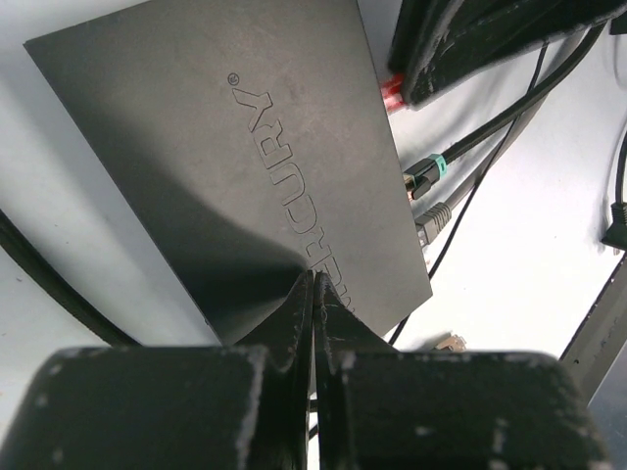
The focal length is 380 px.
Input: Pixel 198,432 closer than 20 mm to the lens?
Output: No.
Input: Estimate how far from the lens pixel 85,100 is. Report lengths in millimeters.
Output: 100 mm or so.
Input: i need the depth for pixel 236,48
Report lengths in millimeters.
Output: The depth is 116 mm.
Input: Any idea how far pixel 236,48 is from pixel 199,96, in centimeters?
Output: Around 1.9 cm, point to point.
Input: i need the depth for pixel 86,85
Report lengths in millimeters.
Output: It's about 99 mm away.
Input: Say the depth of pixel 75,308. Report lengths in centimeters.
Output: Its depth is about 13.0 cm.
